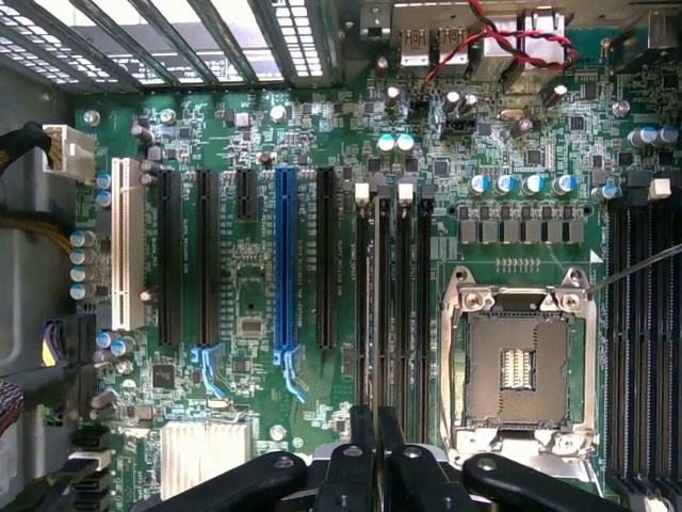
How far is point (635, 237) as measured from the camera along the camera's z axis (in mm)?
200

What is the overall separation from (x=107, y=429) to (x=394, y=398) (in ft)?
0.51

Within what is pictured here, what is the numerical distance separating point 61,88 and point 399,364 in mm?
224

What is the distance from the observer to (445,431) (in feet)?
0.69

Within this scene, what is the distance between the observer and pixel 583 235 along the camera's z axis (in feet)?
0.66

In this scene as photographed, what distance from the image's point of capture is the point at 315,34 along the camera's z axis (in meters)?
0.16

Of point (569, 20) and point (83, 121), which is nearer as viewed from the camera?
point (569, 20)

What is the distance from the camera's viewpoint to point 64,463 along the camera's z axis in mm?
217

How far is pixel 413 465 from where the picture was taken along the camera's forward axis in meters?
0.10

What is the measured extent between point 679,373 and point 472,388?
0.10 meters

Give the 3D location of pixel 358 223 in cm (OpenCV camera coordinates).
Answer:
(0.9, -1.9, 21.0)

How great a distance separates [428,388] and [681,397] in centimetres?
12.1

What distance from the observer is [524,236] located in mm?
204

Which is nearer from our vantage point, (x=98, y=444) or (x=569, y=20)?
(x=569, y=20)

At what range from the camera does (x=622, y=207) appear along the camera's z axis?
0.20 meters

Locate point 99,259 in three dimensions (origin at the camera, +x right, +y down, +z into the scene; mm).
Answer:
(-127, -1, 221)
